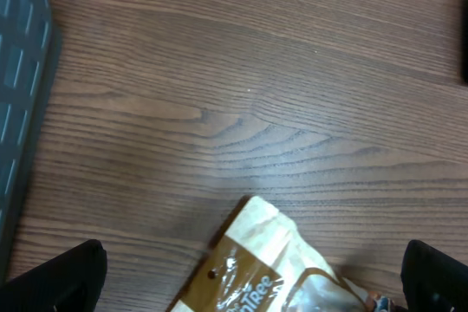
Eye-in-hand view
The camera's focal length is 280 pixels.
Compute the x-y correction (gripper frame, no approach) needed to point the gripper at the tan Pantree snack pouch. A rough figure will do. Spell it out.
right one centimetre, then down thirteen centimetres
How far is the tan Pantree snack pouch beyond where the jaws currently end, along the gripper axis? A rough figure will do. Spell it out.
ten centimetres
